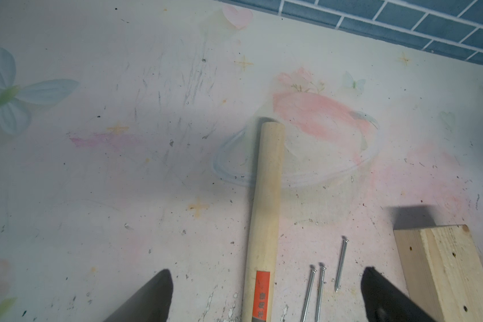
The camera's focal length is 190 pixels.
Up or down, in the image from the gripper's camera, to point the fingers at the pale wooden block at pixel (446, 282)? Answer: down
How far in the gripper's pointing direction does the pale wooden block at pixel (446, 282) lie beyond the fingertips? Answer: 7.6 centimeters
Side offset from my fingertips to the pale wooden block at pixel (446, 282)? Answer: right by 20.8 centimeters
